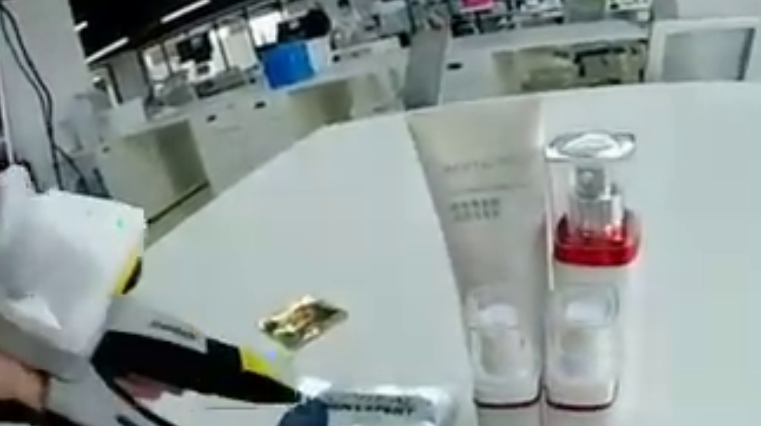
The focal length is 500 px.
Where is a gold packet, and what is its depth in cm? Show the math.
Pixel: (309, 316)
Edge pixels: (271, 338), (331, 306)
Size in pixels = √((331 - 271)² + (338 - 306)²) = 68 px
Actual size ≈ 6.2 cm
Distance = focal length × actual size / size in pixels = 500 × 6.2 / 68 = 45.6 cm
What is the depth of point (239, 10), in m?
5.267
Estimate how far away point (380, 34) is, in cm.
509.5
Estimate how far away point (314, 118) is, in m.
2.839
